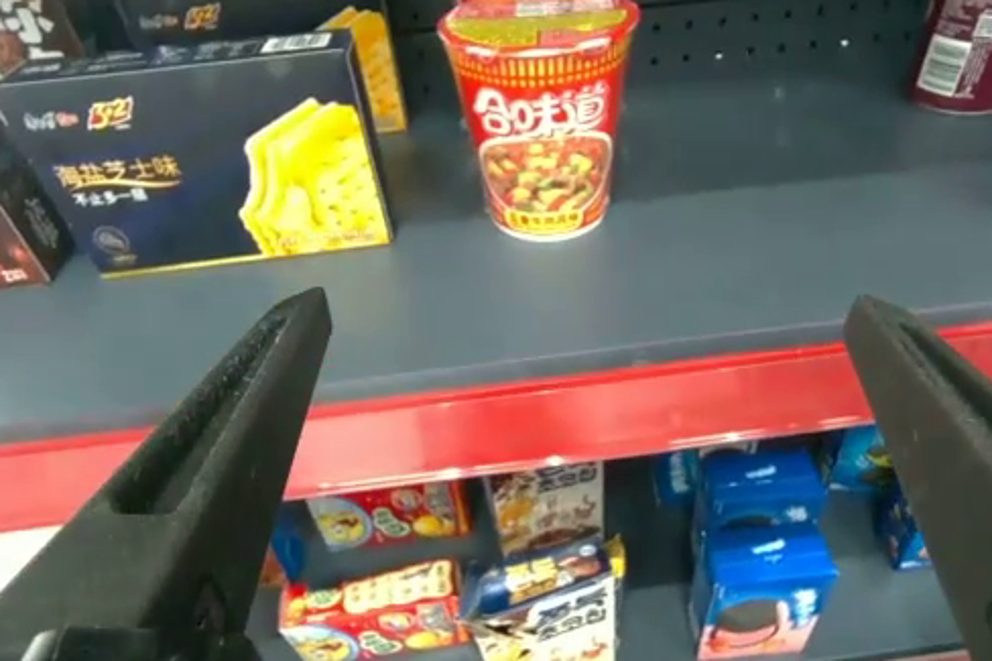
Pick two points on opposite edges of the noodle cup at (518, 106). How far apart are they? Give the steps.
Real span ≈ 7.6 cm
Edge pixels: (460, 97), (617, 123)
Span in pixels = √((617 - 460)² + (123 - 97)²) = 159 px
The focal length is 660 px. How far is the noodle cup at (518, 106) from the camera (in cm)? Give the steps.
Depth = focal length · real span / span in pixels = 660 · 7.6 / 159 = 31.5 cm
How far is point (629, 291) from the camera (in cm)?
32.5
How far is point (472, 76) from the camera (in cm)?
29.4
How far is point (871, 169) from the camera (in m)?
0.398
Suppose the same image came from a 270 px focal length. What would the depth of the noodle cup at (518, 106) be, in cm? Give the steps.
Depth = focal length · real span / span in pixels = 270 · 7.6 / 159 = 12.9 cm
